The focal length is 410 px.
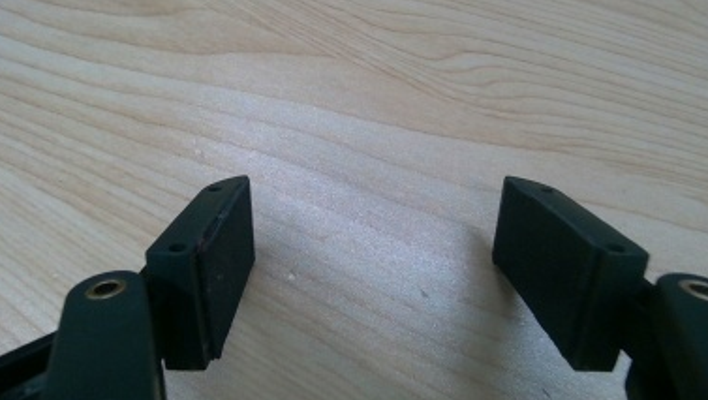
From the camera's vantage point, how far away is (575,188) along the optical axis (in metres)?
0.116

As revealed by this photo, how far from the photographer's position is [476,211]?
0.112m

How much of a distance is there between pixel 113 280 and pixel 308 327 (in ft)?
0.157

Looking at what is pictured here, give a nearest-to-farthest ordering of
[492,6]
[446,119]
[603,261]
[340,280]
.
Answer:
[603,261] → [340,280] → [446,119] → [492,6]

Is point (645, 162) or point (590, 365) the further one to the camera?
point (645, 162)

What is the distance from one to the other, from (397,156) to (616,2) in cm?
11.1

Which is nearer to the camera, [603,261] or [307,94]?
[603,261]

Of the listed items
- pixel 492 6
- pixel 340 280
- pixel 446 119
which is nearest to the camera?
pixel 340 280

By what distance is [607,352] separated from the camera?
0.068m

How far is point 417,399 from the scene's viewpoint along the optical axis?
9.1 cm

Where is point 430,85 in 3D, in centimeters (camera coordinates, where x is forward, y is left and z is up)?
(13.3, -2.5, 3.7)

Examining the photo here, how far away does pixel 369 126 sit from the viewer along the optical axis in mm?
125

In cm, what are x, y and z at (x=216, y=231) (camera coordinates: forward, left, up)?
(6.9, 2.3, -0.5)

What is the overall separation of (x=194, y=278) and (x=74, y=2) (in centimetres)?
14.8

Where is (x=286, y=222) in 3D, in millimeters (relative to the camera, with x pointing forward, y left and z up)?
(110, 18, -6)

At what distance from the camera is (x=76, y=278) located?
0.101 meters

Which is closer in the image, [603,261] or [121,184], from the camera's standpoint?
[603,261]

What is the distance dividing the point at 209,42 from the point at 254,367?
0.109 m

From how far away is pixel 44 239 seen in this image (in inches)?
4.15

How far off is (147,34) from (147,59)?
0.042ft

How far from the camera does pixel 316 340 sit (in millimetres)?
96

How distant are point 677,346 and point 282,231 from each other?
8.2 centimetres

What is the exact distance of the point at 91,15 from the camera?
14.6cm
